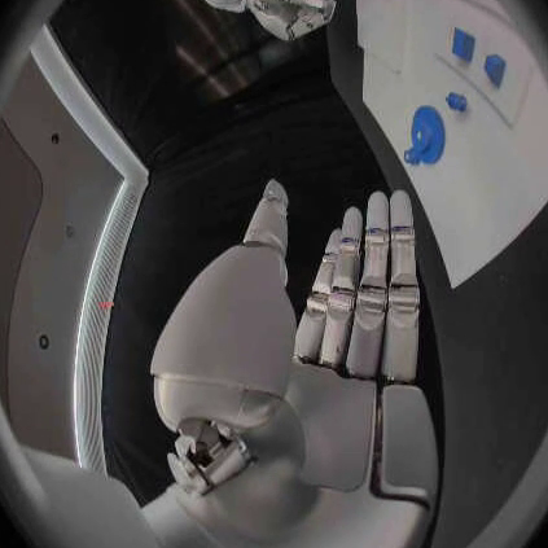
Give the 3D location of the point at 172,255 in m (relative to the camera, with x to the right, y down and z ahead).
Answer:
(-0.685, -0.091, 1.086)

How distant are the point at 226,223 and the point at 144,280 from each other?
0.843 m

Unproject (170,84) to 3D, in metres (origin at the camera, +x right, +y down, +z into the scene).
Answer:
(-0.828, -1.159, 0.925)

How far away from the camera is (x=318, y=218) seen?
0.723 meters

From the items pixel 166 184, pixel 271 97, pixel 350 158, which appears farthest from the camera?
pixel 166 184

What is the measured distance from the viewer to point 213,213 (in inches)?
39.69

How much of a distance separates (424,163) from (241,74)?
1283 mm

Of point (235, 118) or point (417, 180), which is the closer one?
point (417, 180)

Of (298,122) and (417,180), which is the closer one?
(417,180)

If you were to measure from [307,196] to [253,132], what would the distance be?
2.096ft

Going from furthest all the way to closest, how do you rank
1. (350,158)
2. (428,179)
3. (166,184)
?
(166,184)
(350,158)
(428,179)

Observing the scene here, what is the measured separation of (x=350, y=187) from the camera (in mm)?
698

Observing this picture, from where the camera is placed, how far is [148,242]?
1.291m

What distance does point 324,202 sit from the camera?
73.3 cm

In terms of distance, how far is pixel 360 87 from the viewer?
0.266 meters

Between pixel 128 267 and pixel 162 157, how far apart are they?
99.9 cm

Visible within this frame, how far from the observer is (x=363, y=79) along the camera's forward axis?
0.244 metres

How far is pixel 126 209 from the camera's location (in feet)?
4.864

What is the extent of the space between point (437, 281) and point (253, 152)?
3.573ft

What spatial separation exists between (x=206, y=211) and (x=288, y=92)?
853 millimetres

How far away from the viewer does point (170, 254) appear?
1.104 metres

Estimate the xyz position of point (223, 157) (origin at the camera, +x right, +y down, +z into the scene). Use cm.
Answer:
(-36.5, -65.6, 111.4)
